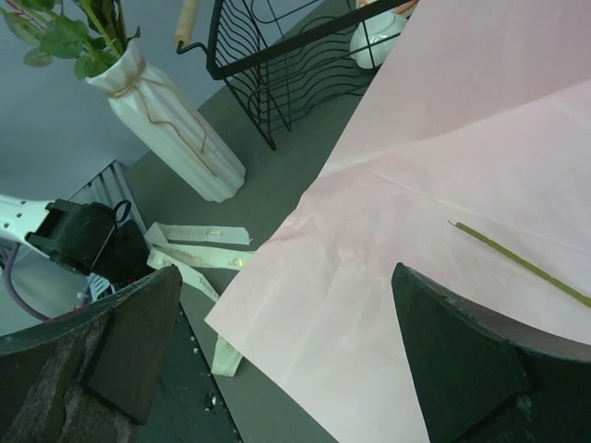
Prompt: Work out how far the gripper fingertips are from the vase @ (146,101). Give it in mm. No need to be exact. Leave out the unit.
Response: 352

Prompt: Please estimate how far the pink paper @ (468,133) lies ahead of the gripper tips along its pointing axis. Give it in mm. No need to be exact. Leave out the unit.
Response: 284

Prompt: Measured only along the gripper's pointing direction, how far away from the fingertips is the green stem @ (563,286)? Give it in mm. No need to be exact. Leave out the unit.
Response: 81

Prompt: Where is the green stem @ (563,286) left-right relative to the gripper fingers, and how far? Give it in mm. No need to be exact. Leave out the unit. Count left as positive.
Response: -243

Prompt: gripper has to go right for the pink paper @ (468,133)?
Response: Yes.

